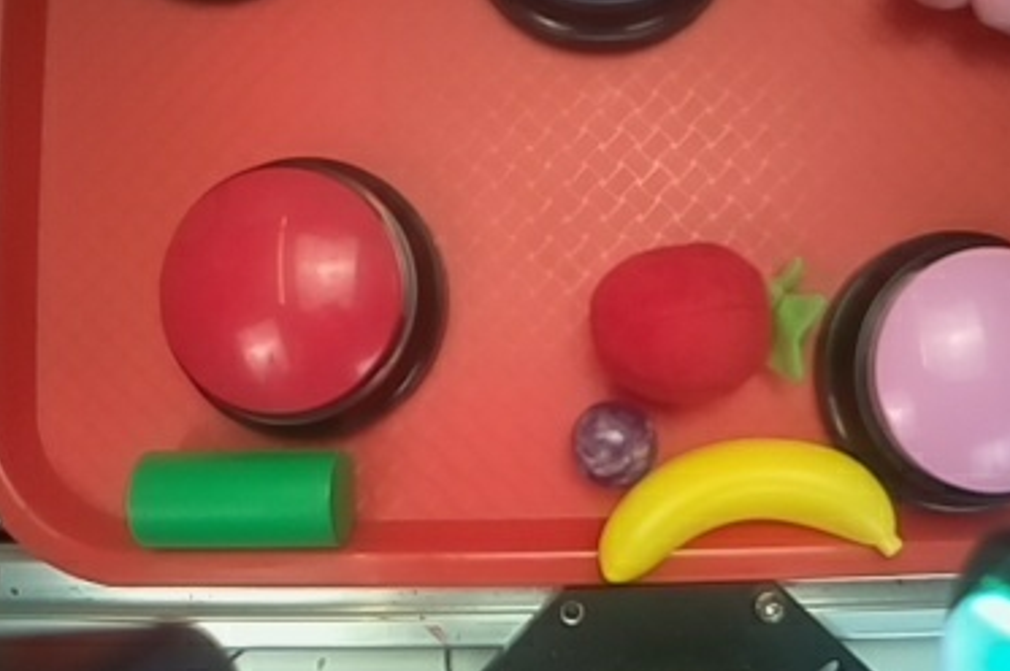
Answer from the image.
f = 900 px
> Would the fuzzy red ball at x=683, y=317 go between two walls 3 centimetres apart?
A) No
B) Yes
A
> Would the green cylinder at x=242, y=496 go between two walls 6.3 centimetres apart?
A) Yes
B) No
A
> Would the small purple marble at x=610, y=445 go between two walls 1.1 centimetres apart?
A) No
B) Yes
A
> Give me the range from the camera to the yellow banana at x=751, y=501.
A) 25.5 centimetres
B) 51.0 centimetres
A
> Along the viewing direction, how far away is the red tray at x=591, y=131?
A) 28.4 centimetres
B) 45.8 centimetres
A
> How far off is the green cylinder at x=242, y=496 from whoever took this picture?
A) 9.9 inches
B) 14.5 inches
A
